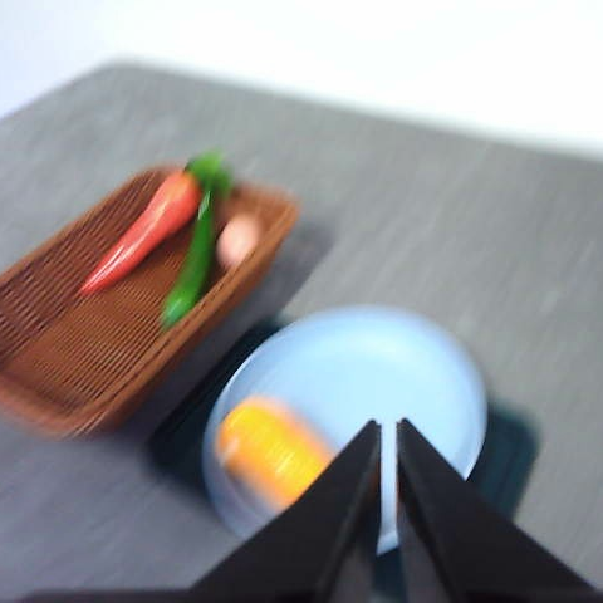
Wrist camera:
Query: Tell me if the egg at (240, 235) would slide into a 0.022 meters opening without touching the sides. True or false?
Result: False
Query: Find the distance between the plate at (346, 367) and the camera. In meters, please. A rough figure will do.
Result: The depth is 0.48 meters.
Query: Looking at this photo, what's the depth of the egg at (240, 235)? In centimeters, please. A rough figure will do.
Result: Estimated at 54 centimeters.
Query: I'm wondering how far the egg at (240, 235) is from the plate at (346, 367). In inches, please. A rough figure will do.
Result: Approximately 7 inches.
